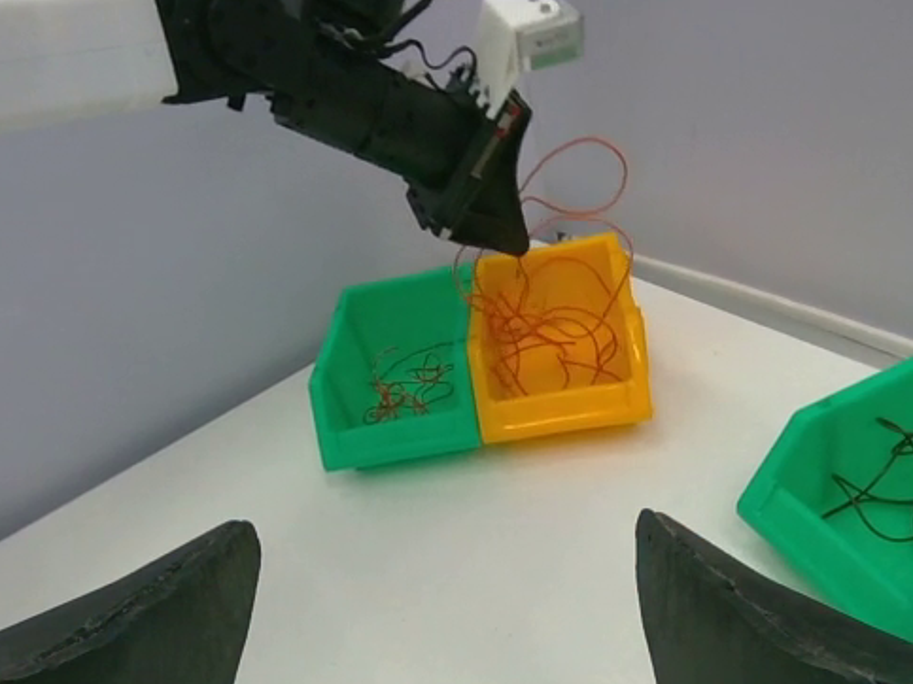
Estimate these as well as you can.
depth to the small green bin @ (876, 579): 350 mm.
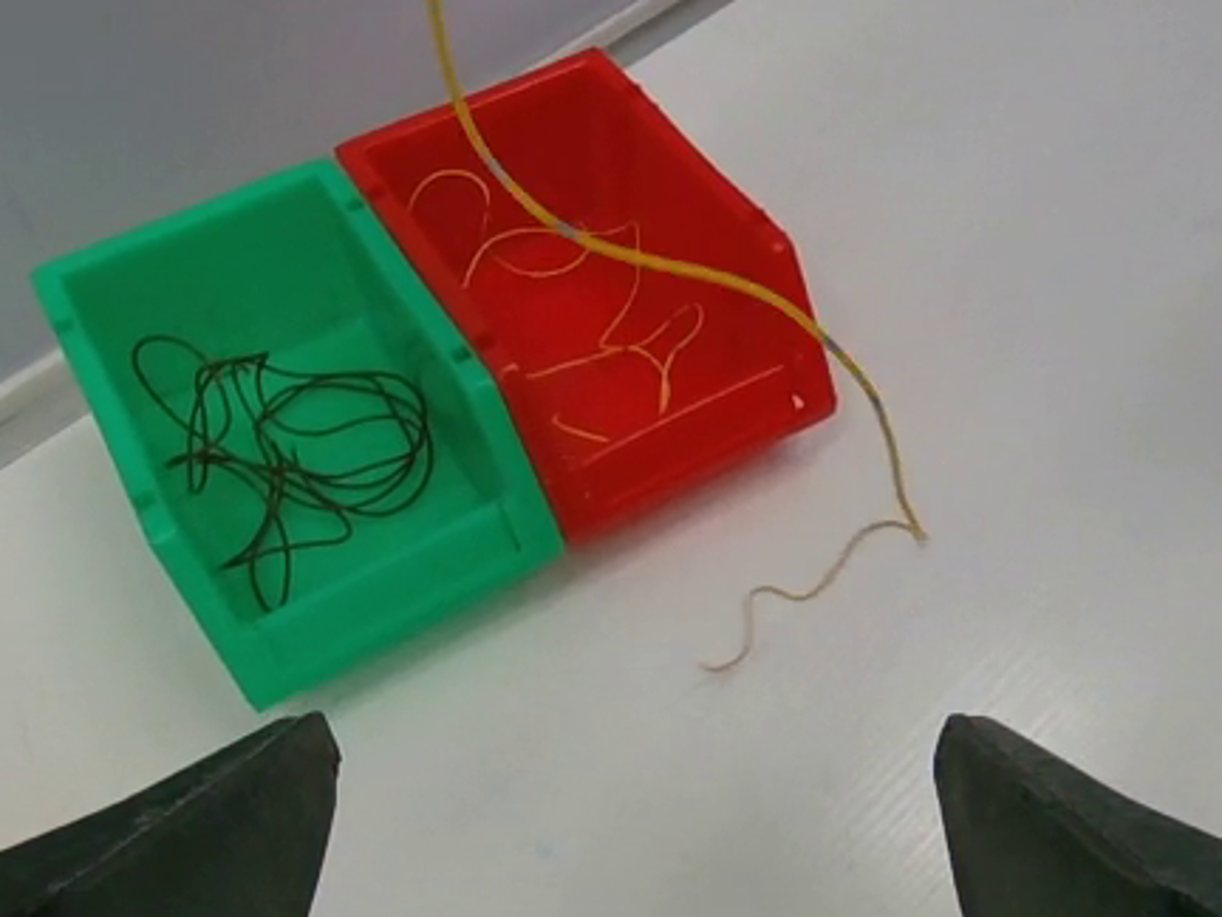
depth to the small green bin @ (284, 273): 445 mm.
